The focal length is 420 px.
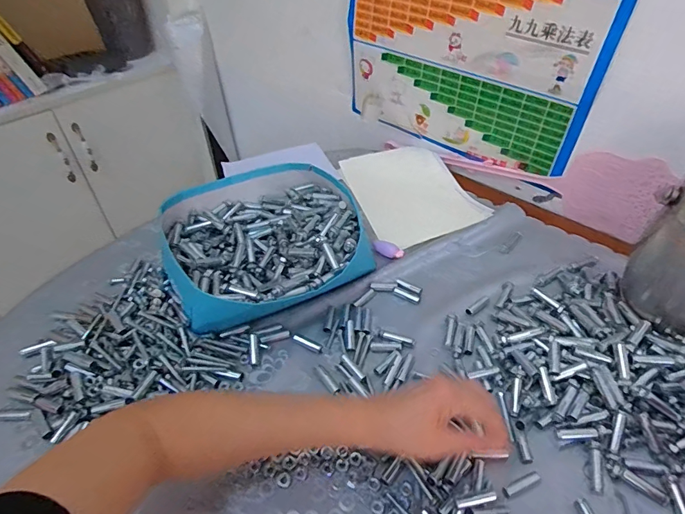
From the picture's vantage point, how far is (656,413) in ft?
1.517

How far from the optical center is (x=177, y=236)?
2.091 ft

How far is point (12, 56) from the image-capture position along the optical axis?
3.201 feet

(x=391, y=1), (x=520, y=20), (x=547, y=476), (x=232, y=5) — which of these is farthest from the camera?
(x=232, y=5)

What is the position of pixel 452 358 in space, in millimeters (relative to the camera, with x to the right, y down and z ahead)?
(137, 126, 527)

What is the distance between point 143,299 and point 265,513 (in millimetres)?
332

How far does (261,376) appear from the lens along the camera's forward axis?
1.708 ft

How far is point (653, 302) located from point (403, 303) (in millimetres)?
304

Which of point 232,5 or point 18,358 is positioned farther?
point 232,5

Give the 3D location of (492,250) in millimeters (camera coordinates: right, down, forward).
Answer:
(236, -10, 667)

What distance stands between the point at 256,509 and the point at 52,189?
1.087 m

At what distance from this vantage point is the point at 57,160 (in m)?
1.079

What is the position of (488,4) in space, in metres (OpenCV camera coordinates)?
(0.221, -0.382, 0.643)

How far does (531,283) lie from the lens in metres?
0.614

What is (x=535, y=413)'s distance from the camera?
0.468 m

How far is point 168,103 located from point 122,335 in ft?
2.840

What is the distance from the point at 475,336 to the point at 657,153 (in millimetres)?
377

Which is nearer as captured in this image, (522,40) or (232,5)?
(522,40)

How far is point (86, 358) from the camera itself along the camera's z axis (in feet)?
1.675

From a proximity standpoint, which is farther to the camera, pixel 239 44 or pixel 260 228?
pixel 239 44

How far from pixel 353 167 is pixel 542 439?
579 mm

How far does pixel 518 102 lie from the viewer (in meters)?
0.693

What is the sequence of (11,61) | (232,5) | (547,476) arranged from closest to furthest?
1. (547,476)
2. (11,61)
3. (232,5)
